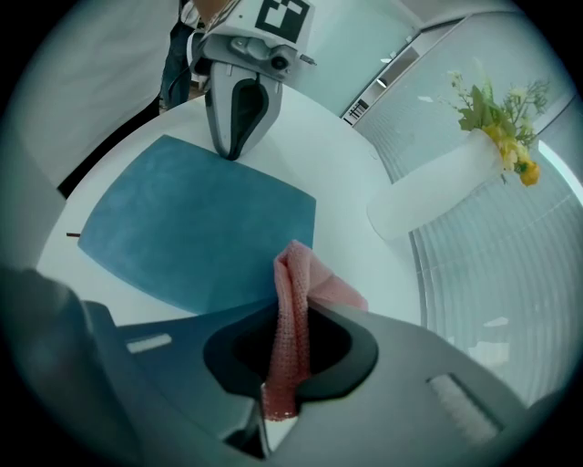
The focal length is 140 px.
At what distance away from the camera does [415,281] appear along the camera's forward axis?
0.255 meters

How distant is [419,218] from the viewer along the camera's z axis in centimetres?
18.0

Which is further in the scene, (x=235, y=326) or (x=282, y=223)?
(x=282, y=223)

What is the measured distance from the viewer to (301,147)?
23.7 centimetres

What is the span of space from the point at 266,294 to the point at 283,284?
1.9cm

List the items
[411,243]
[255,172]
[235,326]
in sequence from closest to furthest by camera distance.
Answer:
[235,326] → [255,172] → [411,243]

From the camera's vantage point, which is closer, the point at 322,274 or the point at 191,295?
the point at 191,295

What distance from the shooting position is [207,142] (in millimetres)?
145

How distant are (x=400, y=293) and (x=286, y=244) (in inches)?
9.54

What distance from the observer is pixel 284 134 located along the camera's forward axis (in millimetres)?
231

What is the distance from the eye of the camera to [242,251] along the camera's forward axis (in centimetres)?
10.9

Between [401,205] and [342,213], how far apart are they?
11.0 centimetres

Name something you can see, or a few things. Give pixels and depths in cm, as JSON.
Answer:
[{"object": "cloth", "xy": [297, 283], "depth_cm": 9.8}, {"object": "notebook", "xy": [197, 228], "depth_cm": 9.9}]

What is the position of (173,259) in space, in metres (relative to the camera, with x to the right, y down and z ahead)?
(-0.088, 0.023, 0.081)

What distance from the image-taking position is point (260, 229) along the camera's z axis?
125mm

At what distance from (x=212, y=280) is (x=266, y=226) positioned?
0.215 ft

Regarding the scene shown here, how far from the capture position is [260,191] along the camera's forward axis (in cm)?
14.3

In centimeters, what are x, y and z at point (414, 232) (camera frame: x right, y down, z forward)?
(37.0, 1.0, 34.1)
